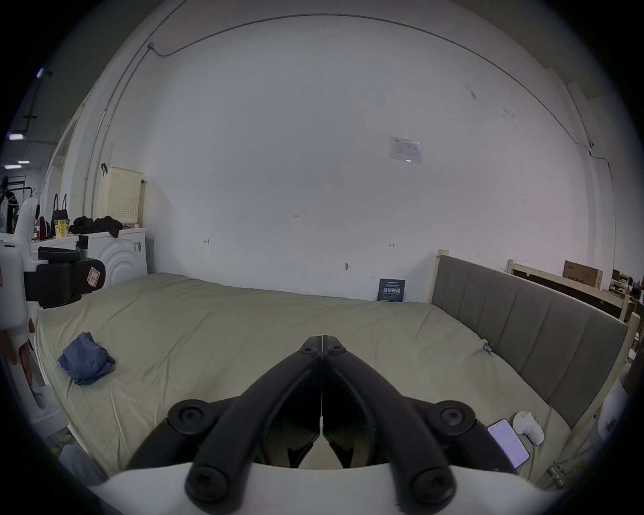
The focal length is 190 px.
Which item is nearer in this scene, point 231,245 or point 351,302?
point 351,302

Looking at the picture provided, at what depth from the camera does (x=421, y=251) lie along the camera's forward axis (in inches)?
44.48

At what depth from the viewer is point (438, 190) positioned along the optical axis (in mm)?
1063

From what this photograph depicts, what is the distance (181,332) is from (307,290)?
2.599ft

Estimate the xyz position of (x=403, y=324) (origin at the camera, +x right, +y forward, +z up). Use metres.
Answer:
(0.365, 0.775, -0.298)

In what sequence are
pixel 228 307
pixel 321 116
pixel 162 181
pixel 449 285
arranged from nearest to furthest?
1. pixel 228 307
2. pixel 449 285
3. pixel 321 116
4. pixel 162 181

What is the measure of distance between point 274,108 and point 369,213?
3.251ft

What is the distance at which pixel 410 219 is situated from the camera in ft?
3.627

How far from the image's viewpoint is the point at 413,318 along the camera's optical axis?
0.827 meters

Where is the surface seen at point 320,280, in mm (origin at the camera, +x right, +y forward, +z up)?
(-9, 1190, -142)

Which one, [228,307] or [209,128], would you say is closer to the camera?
[228,307]

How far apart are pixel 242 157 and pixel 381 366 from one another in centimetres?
137.6

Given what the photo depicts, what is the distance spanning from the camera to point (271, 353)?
54.0 centimetres

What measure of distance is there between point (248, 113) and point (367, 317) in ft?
5.034

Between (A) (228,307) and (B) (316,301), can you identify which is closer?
(A) (228,307)

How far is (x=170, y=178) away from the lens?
114.4cm

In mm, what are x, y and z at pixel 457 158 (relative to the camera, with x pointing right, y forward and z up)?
(962, 1011, 708)

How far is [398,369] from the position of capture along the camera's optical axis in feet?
1.584

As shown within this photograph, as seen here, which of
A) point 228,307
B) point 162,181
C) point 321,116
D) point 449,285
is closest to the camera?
point 228,307

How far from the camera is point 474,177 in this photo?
1.021 meters

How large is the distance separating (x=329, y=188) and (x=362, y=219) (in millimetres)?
273

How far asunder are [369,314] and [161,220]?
5.593 ft

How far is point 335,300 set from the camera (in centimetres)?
105.3
